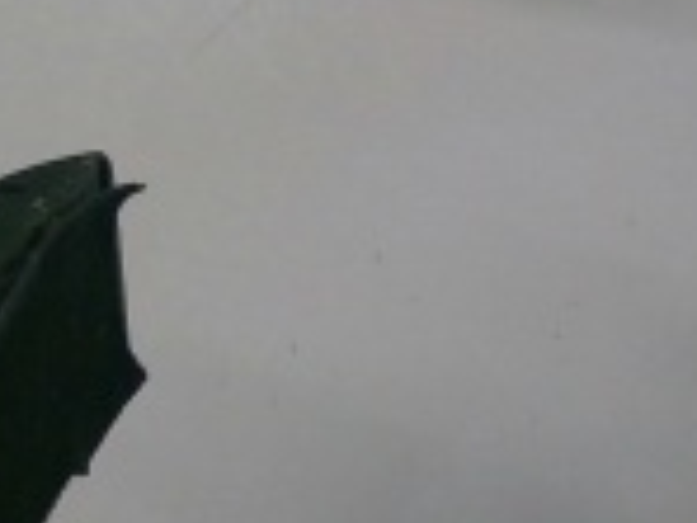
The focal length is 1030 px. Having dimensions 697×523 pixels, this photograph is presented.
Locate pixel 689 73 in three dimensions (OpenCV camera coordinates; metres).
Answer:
(0.069, -0.038, 0.201)

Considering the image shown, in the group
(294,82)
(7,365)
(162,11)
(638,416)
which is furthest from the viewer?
(162,11)

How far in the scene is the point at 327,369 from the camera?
16.9 cm

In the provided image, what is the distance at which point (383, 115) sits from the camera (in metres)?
0.212

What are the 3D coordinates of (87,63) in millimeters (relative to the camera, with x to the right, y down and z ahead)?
(-63, -48, 248)

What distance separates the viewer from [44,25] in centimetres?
26.5

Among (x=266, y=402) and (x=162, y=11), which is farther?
(x=162, y=11)

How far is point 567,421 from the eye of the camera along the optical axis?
0.503 feet

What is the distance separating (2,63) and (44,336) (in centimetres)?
19.3

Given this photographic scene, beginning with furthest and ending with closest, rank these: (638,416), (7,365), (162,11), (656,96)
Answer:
(162,11), (656,96), (638,416), (7,365)

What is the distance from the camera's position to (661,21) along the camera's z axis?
0.706 ft

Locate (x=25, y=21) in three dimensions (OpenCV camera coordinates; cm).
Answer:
(-8.4, -6.3, 26.9)

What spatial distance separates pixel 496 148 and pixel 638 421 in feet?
0.218

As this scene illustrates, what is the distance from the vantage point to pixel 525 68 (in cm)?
21.3

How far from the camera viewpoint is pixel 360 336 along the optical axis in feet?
0.566

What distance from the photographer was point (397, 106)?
213 mm

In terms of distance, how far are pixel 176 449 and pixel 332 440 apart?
0.082ft

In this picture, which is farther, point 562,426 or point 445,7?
point 445,7

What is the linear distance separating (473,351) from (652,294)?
0.101ft

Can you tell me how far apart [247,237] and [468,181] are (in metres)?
0.043

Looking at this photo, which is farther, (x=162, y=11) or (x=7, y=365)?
(x=162, y=11)

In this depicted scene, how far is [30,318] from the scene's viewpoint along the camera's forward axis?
7.9 centimetres

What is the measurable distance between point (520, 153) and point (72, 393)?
12.5 cm
